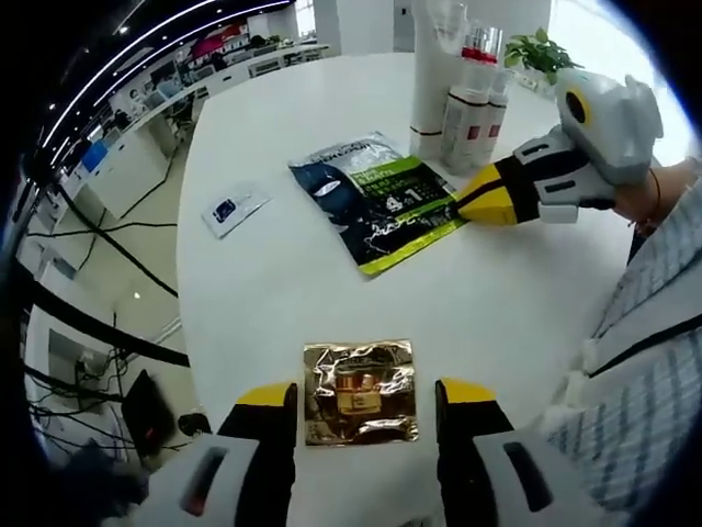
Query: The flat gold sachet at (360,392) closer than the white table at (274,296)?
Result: yep
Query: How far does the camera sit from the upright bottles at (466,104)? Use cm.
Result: approximately 13.6 cm
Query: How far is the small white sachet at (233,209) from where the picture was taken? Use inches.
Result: approximately 7.5 in
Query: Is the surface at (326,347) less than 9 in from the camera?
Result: yep
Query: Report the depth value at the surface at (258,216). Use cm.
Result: approximately 18.3 cm
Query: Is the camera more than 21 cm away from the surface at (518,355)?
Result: nope
